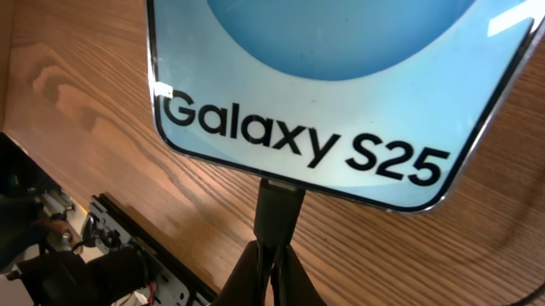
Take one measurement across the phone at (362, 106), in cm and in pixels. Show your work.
Real size ≈ 7.1 cm
Edge pixels: (152, 106), (498, 106)
Apparent size = 498 - 152 = 346 px
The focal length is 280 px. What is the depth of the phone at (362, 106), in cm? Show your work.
Depth = focal length * real size / apparent size = 280 * 7.1 / 346 = 5.7 cm
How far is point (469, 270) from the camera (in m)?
0.232
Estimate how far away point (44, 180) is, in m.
1.854
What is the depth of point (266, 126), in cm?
6.1
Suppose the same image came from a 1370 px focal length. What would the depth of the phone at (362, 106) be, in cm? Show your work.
Depth = focal length * real size / apparent size = 1370 * 7.1 / 346 = 28.1 cm
